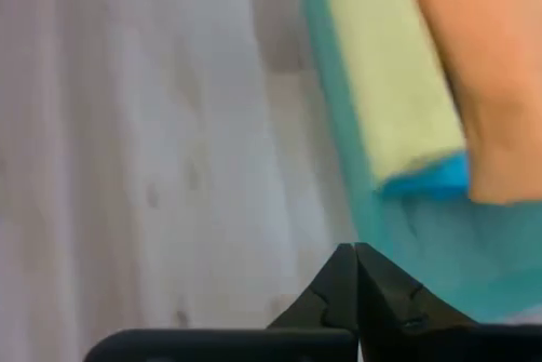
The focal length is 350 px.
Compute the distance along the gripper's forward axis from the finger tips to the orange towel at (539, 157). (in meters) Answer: 0.11 m
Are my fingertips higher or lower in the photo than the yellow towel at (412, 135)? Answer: Lower
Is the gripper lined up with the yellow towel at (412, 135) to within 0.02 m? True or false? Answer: False
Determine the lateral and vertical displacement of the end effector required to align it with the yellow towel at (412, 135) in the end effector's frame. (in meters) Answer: 0.04 m right; 0.02 m up
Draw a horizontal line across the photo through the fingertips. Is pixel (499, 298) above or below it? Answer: Below
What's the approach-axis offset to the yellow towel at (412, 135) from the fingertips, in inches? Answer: 3 in
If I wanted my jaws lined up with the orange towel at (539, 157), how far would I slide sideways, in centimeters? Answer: 12 cm right
